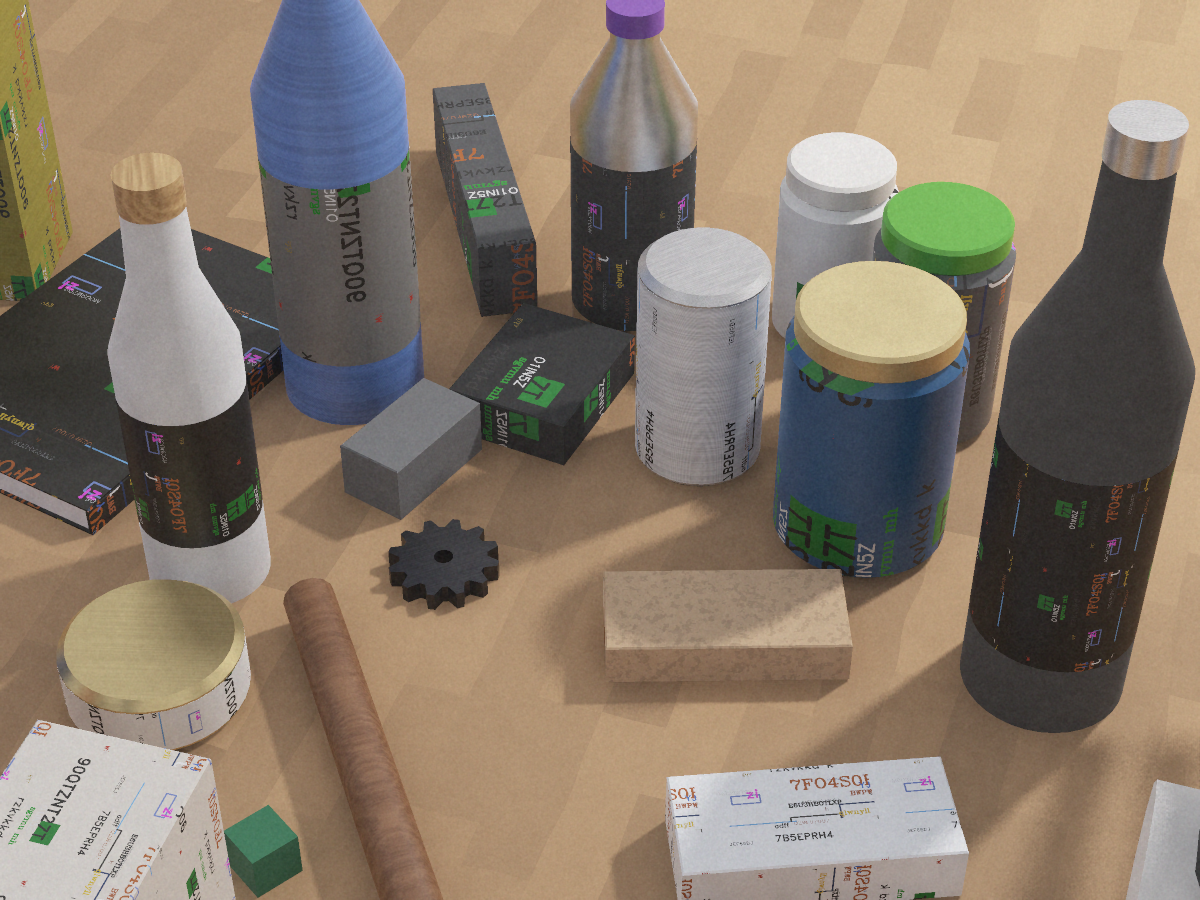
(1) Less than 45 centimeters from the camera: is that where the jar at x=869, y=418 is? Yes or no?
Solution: no
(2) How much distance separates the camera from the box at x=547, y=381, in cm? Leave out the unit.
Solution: 112.4
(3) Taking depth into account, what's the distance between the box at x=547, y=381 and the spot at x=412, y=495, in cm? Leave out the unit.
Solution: 10.0
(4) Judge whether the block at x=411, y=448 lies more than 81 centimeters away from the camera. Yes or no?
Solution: yes
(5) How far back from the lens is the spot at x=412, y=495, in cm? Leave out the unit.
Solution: 108.1
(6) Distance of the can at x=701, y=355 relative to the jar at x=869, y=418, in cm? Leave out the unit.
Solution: 10.3
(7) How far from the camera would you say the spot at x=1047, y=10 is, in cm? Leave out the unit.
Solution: 148.8
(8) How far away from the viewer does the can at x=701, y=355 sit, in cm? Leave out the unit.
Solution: 104.1
